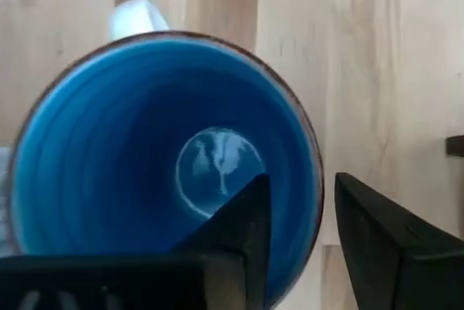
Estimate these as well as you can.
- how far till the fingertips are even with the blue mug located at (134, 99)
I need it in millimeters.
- 13 millimetres
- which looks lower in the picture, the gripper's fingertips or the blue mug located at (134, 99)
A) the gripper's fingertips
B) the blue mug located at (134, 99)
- A
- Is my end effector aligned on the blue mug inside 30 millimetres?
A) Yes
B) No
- B
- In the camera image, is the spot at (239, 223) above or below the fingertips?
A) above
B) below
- B
